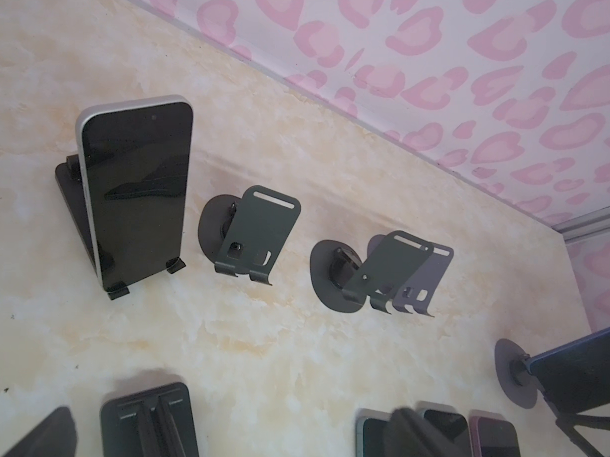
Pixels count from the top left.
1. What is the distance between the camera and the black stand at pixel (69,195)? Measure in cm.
26 cm
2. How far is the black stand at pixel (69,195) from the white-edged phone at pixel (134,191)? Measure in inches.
4 in
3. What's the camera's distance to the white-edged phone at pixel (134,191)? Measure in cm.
20 cm
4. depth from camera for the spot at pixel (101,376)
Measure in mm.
235 mm
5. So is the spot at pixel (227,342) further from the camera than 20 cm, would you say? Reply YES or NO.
YES
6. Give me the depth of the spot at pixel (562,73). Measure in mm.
538 mm
